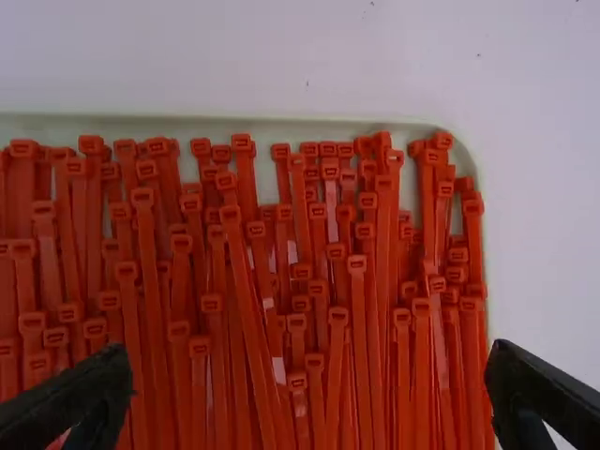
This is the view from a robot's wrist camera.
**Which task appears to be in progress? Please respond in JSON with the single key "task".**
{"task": "possibly picking a red cable tie from a container"}

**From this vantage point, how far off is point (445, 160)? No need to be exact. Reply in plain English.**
Measured from the camera, point (445, 160) is 0.19 metres away.

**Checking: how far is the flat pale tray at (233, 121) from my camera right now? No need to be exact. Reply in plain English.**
The flat pale tray at (233, 121) lies at roughly 0.18 metres from the camera.

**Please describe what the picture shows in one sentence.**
The picture shows many red cable ties packed in a pale container on a white surface, with two dark gripper fingers visible at the lower edges.

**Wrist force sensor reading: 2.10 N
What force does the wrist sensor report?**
2.10 N

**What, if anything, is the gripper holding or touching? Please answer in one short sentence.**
The gripper does not appear to be holding anything between its fingers.

